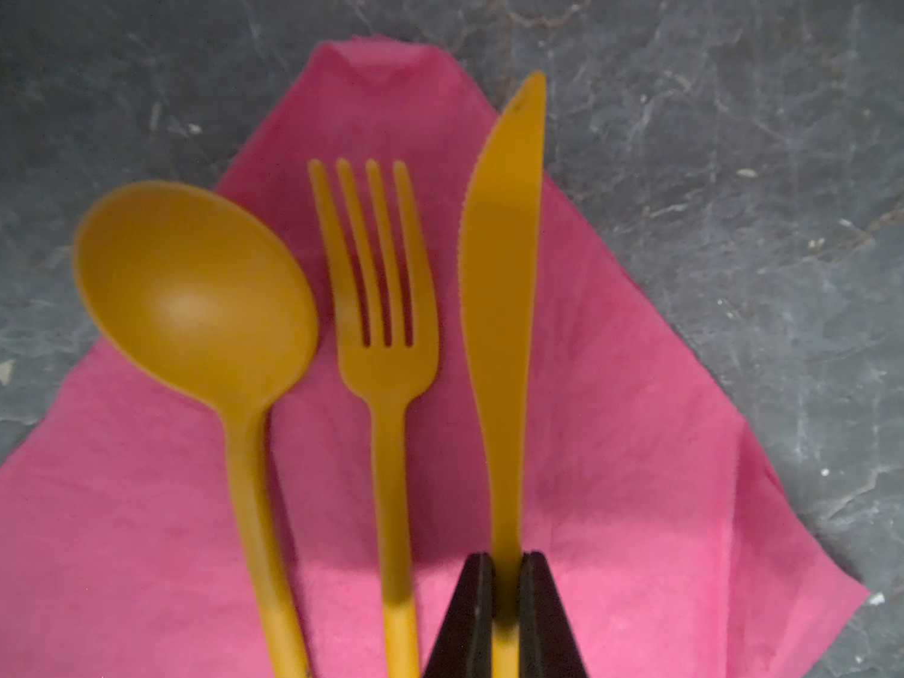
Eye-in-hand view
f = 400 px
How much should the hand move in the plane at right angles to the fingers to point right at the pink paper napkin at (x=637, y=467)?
0.035m to the right and 0.016m up
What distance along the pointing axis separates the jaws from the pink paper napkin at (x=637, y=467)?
0.017m
